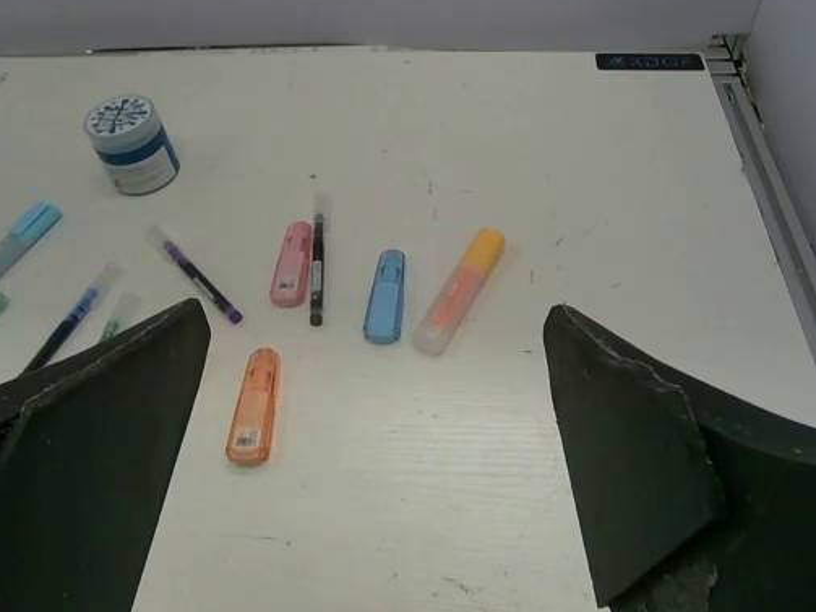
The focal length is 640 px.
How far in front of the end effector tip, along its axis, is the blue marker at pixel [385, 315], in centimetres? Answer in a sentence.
To be level with the blue marker at pixel [385, 315], the gripper must still advance 17.6 cm.
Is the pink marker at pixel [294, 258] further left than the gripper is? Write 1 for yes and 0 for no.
1
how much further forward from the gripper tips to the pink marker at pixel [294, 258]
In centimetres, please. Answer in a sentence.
The forward offset of the pink marker at pixel [294, 258] from the gripper's fingertips along the gripper's pointing direction is 23.6 cm.
